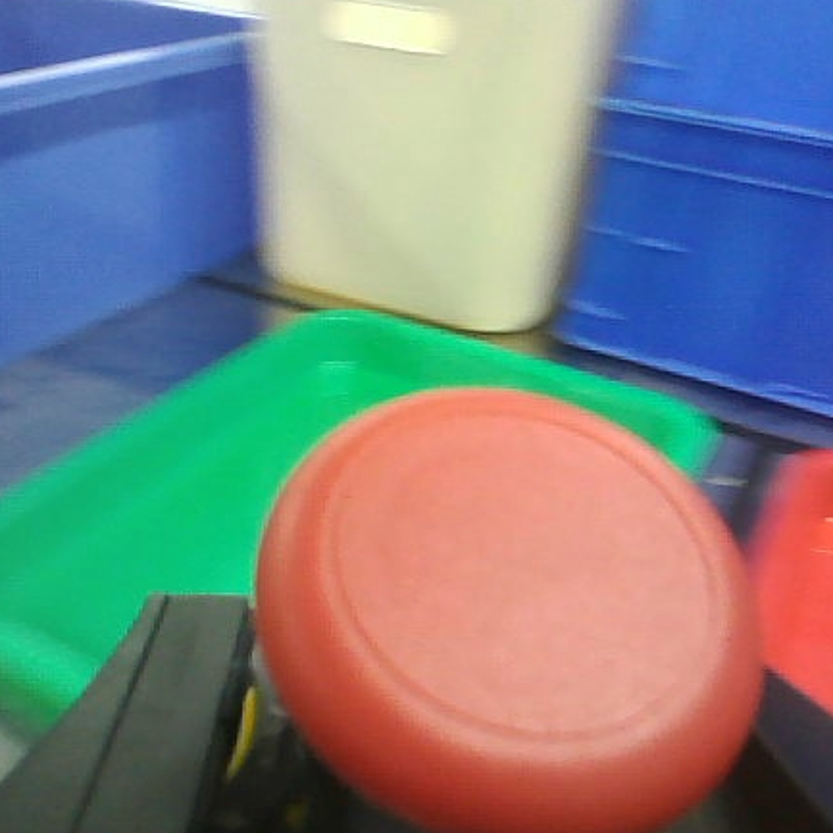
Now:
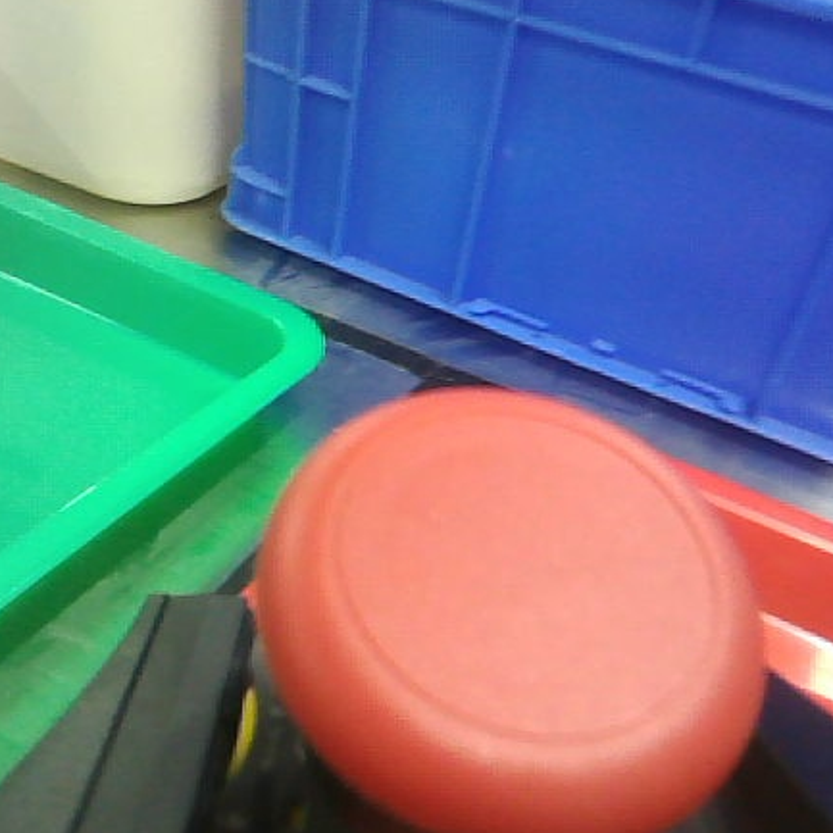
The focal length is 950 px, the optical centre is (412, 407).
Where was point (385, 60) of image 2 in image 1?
[704, 225]
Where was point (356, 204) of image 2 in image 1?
[673, 321]
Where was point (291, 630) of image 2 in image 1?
on the gripper
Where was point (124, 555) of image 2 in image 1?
hidden
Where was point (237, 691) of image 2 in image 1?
on the gripper
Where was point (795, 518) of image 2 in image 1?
out of view
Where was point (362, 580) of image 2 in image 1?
moved
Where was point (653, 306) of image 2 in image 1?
out of view
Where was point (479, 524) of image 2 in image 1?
moved
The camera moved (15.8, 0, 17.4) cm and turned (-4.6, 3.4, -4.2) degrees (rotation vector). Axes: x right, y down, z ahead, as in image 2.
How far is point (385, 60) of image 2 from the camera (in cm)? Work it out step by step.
In image 1: (704, 225)
Lens distortion: small
Corrected for the turn = (704, 225) rotated by (4.6, -3.4, 4.2) degrees = (663, 168)
Shift in x = 663 − 385 = 278 px
Pixels from centre = 663 − 412 = 251 px
Depth = (focal length × move right − pixels from centre × move ahead) / shift = (950 × 15.8 − 251 × 17.4) / 278 = (15010 − 4367.4) / 278 = 10642.6 / 278 = 38.3 cm
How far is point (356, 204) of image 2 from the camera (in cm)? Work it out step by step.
In image 1: (673, 321)
Lens distortion: small
Corrected for the turn = (673, 321) rotated by (4.6, -3.4, 4.2) degrees = (624, 263)
Shift in x = 624 − 356 = 268 px
Pixels from centre = 624 − 412 = 212 px
Depth = (focal length × move right − pixels from centre × move ahead) / shift = (950 × 15.8 − 212 × 17.4) / 268 = (15010 − 3688.8) / 268 = 11321.2 / 268 = 42.2 cm
